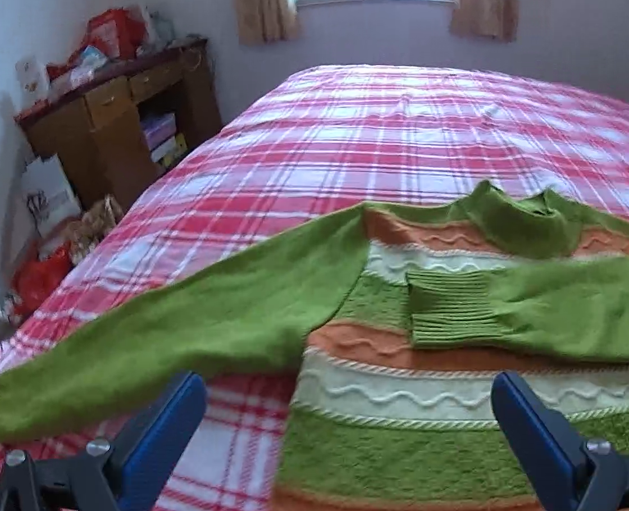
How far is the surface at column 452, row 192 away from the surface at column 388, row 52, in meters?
1.784 meters
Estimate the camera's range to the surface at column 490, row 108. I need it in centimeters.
62.7 centimeters
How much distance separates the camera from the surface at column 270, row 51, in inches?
73.4 inches
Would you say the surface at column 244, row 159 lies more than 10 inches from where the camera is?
yes
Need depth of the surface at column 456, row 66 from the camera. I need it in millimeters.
1675 millimeters
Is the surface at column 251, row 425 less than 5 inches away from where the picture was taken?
no
